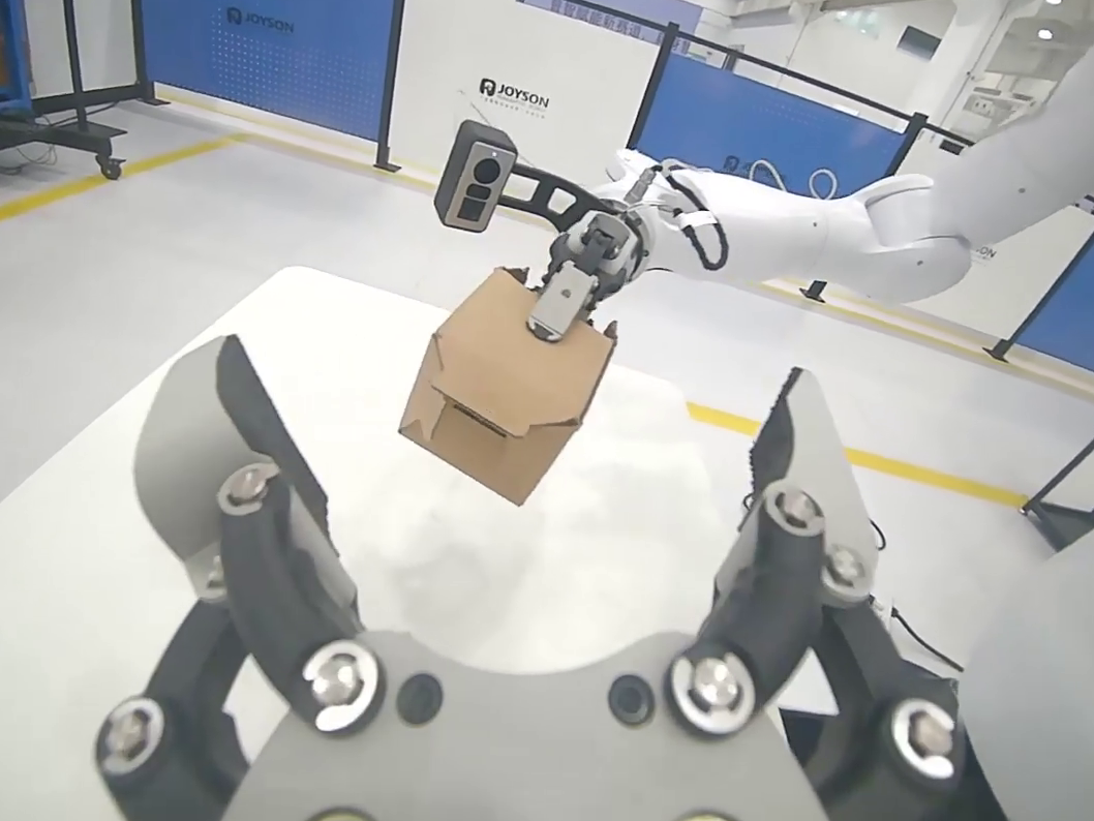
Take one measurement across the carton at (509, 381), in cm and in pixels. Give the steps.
Actual size ≈ 8.2 cm
Opposite edges: (433, 334), (579, 425)
Size in the image = sqrt((579 - 433)^2 + (425 - 334)^2) = 172 px
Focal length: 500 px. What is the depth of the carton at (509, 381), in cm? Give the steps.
Distance = focal length * actual size / size in the image = 500 * 8.2 / 172 = 23.8 cm
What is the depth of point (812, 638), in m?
0.068
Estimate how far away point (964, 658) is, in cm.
119.2
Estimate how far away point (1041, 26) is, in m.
3.846
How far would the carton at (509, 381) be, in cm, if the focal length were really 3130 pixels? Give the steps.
Distance = focal length * actual size / size in the image = 3130 * 8.2 / 172 = 149.2 cm
